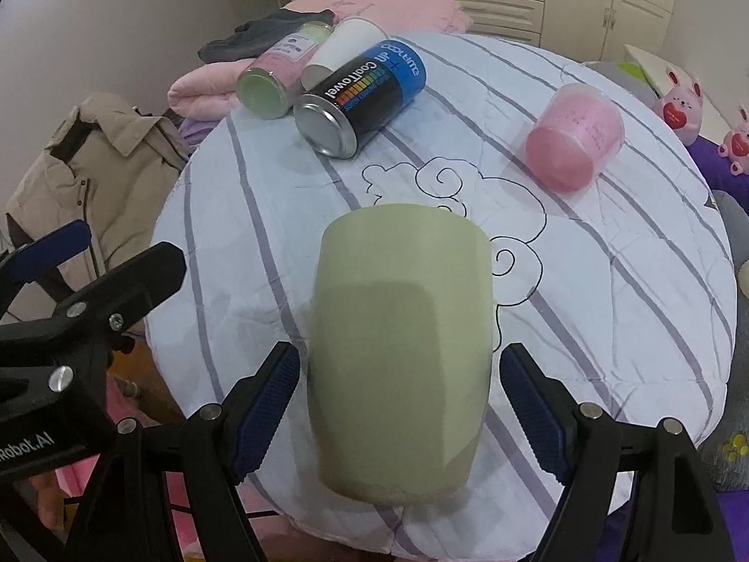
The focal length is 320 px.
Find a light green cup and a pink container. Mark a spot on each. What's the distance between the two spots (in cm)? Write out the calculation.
Light green cup: at (402, 315), depth ≈ 10.0 cm
Pink container: at (580, 130), depth ≈ 16.8 cm
Offset in the image plane ≈ 15.4 cm
Depth offset = 16.8 − 10.0 = 6.8 cm
Total distance = √(offset in the image plane² + depth offset²) = √(15.4² + 6.8²) = 16.8 cm
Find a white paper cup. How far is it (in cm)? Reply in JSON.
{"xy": [356, 34], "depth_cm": 26.0}
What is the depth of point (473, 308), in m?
0.110
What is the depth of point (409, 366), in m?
0.095
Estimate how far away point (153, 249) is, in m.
0.082
